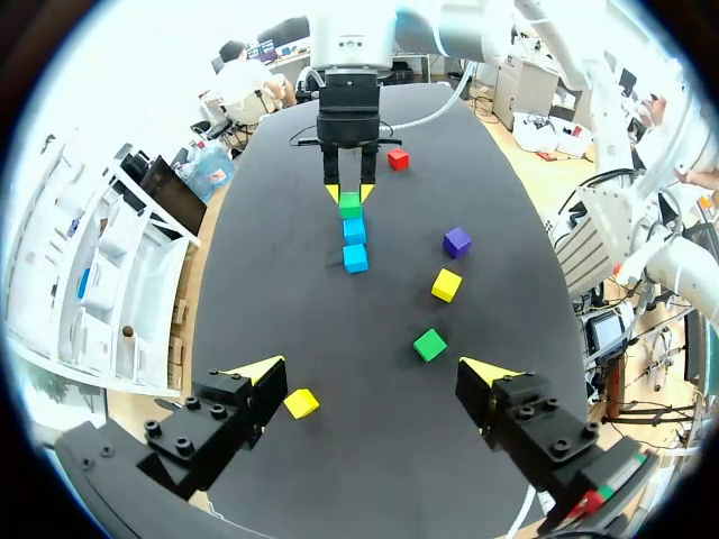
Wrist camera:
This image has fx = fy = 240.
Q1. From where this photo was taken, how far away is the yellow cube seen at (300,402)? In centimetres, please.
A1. Around 26.9 centimetres.

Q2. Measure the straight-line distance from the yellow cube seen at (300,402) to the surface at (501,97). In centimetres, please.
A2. Around 243.0 centimetres.

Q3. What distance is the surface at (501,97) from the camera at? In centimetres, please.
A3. Around 140.8 centimetres.

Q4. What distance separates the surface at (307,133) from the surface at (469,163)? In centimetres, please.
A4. Around 43.7 centimetres.

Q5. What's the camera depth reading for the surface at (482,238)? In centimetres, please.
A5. Around 35.3 centimetres.

